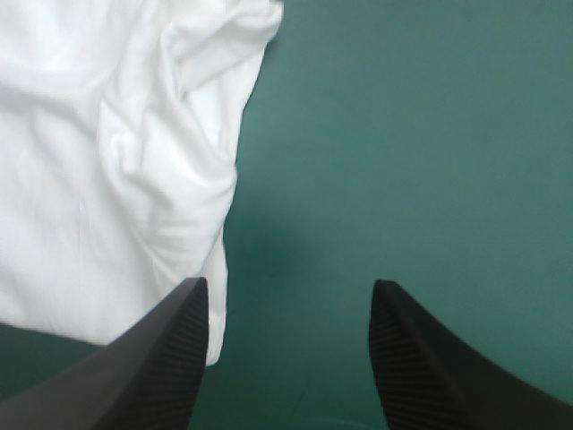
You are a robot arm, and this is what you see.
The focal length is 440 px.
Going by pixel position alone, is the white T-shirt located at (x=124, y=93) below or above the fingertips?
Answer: The white T-shirt located at (x=124, y=93) appears above the fingertips in the camera image.
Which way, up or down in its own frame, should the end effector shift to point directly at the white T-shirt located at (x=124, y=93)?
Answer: The gripper should go up.
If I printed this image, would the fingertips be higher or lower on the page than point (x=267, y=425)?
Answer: In the image, the fingertips appear higher than point (x=267, y=425).
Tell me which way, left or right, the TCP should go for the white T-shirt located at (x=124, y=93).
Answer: That's left.
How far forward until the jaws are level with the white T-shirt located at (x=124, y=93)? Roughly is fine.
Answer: 14 cm forward.
